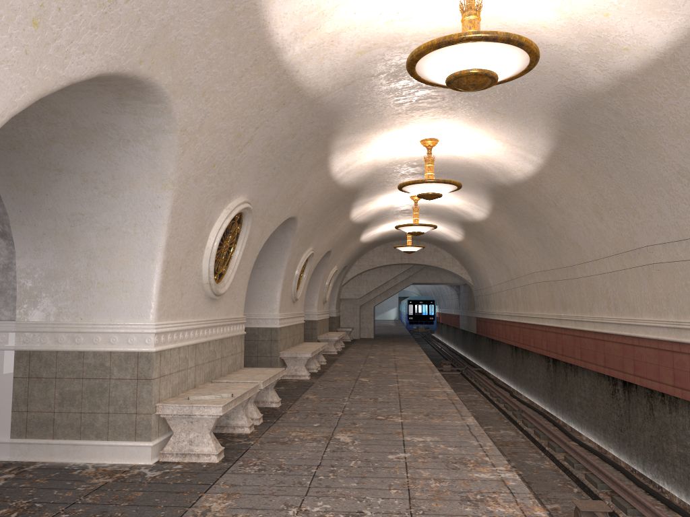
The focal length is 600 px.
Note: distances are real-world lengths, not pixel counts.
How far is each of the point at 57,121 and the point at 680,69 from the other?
16.7 feet

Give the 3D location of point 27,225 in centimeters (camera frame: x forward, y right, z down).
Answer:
(532, -283, -29)

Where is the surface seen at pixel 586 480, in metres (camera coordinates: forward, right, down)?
(8.33, 3.37, 3.09)

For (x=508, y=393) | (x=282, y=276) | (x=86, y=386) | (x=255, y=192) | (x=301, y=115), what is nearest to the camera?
(x=86, y=386)

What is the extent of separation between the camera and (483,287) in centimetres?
2139

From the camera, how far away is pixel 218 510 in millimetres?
4037

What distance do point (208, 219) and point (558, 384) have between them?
9.44 metres

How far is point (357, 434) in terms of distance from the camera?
6.45 meters

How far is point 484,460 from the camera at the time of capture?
5.38 m

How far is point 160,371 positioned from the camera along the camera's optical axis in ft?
17.8

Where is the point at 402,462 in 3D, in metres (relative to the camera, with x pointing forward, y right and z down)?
(5.32, 0.51, 1.81)

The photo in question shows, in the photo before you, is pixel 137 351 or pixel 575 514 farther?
pixel 575 514

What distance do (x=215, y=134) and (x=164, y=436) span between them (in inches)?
110

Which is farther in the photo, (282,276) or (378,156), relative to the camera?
(282,276)

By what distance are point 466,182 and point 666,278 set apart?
16.9 feet

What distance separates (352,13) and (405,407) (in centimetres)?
525

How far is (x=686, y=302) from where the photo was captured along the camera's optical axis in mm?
7004

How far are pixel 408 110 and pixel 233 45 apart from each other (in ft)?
12.7

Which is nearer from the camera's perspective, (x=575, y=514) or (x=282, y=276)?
(x=575, y=514)

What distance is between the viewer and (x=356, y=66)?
6.06 metres

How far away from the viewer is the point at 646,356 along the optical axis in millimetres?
8171

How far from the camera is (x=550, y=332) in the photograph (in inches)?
512

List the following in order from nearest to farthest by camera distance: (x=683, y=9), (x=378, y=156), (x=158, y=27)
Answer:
(x=158, y=27)
(x=683, y=9)
(x=378, y=156)
